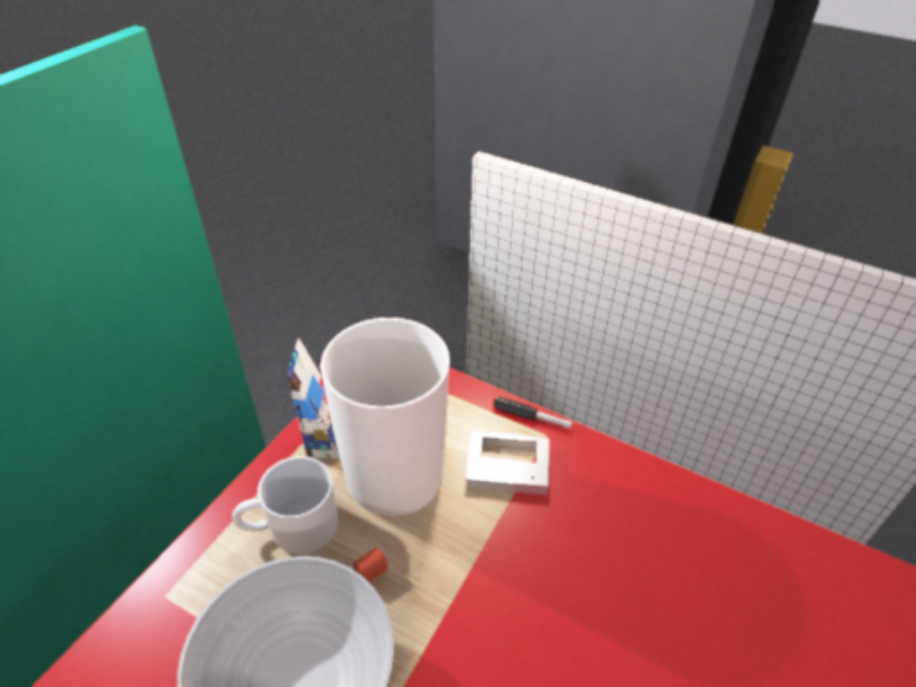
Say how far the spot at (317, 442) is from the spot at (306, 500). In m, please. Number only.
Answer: 0.07
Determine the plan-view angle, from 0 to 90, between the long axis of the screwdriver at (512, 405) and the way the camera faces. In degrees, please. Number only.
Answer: 68
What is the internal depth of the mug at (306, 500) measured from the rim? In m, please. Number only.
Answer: 0.07
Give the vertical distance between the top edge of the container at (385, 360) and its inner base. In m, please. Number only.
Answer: 0.20
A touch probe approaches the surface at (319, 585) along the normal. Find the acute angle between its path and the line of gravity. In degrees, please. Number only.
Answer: 62
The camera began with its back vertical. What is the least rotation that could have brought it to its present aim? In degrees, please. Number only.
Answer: 44
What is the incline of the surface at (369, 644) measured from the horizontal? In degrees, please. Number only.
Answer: 53
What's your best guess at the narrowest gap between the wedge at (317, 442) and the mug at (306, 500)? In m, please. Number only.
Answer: 0.06
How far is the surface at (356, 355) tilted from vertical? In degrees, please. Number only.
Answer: 1
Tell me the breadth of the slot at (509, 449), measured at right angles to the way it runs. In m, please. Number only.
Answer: 0.04
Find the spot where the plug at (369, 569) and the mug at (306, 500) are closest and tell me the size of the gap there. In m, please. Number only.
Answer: 0.05
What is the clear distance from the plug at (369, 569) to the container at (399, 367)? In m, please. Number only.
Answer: 0.05
